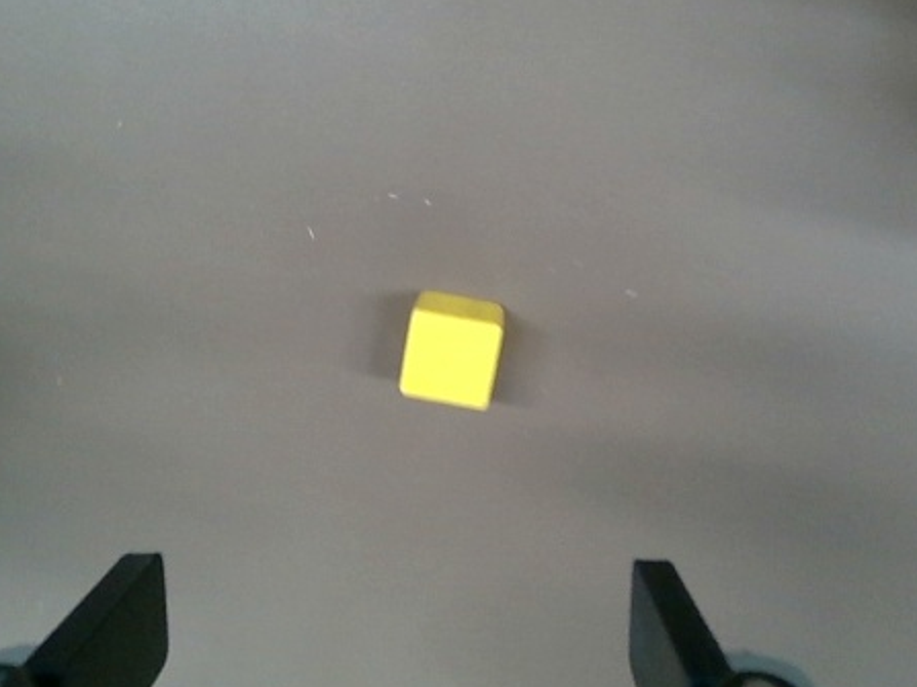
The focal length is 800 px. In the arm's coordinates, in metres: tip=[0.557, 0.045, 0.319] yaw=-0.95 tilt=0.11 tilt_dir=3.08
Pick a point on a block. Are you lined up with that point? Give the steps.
Block: pixel (456, 333)
Where the gripper would land: (470, 284)
Gap right in the picture ≈ -0.006 m
Gap up in the picture ≈ -0.018 m
Picture right, in the arm's axes = (cos(yaw), sin(yaw)) = (cos(-0.95), sin(-0.95)) = (0.582, -0.813)
Picture up, in the arm's axes = (-sin(yaw), cos(yaw)) = (0.813, 0.582)
Move = gap right · picture right + gap up · picture up = -0.006 · (0.582, -0.813) + (-0.018) · (0.813, 0.582) = (-0.018, -0.006) m
Goal = tip + move = (0.557, 0.045) + (-0.018, -0.006) = (0.539, 0.039) m
Distance to move = √((-0.018)² + (-0.006)²) = 0.019 m
Lined up (within 0.02 m)? 0.019 < 0.02, so yes
